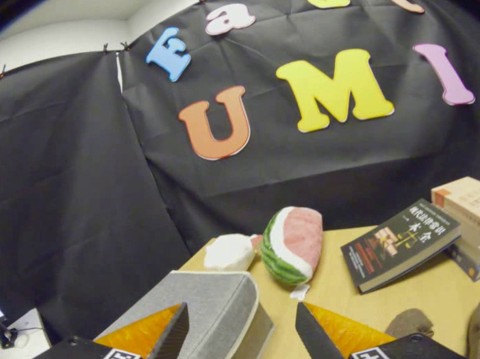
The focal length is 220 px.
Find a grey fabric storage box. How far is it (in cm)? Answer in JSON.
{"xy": [231, 324], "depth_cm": 28.4}
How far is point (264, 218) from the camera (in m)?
0.903
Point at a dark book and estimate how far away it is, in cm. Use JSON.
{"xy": [383, 254], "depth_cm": 41.6}
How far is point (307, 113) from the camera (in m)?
0.687
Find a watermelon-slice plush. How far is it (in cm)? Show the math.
Position in the image: (292, 235)
Endpoints: (262, 240), (320, 250)
Span in pixels = sqrt((320 - 262)**2 + (250 - 240)**2) = 59 px
True span ~ 14.5 cm
Distance = focal length * true span / span in pixels = 220 * 14.5 / 59 = 54.1 cm
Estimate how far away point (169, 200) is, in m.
1.090
